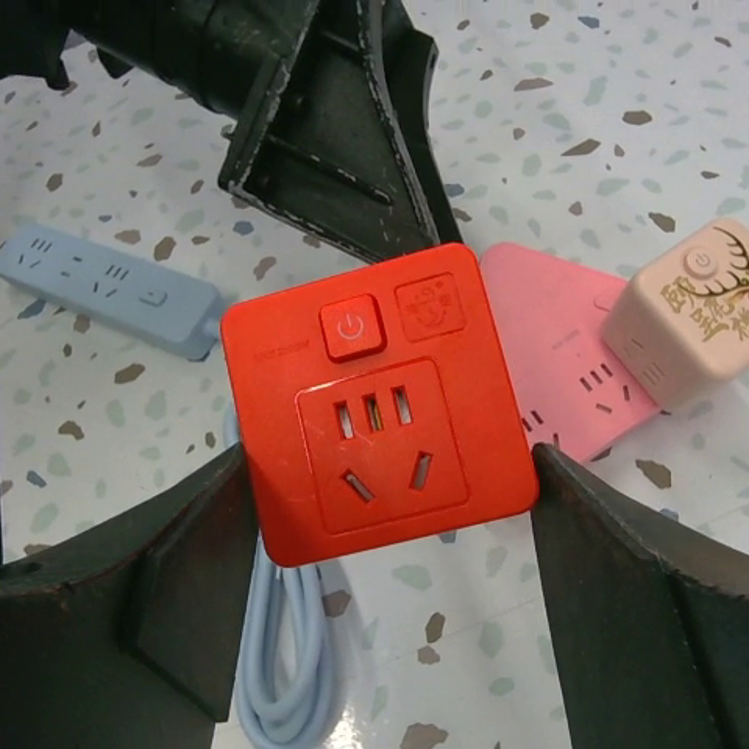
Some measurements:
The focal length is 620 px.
Input: In an unmirrored copy of the camera image, which side of the beige deer-printed cube @ 718,303 would the plug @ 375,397 appear on: left or right?
Output: left
Input: If only the right half of the picture were blacked out, would the beige deer-printed cube @ 718,303 be mostly blacked out too?
Output: yes
Input: Dragging both straight at the camera, does the plug reach it before the beige deer-printed cube @ 718,303?
Output: yes
Input: If a torch held at the camera lights two identical objects, which ends up lit more strongly, the beige deer-printed cube @ 718,303 or the plug?
Output: the plug
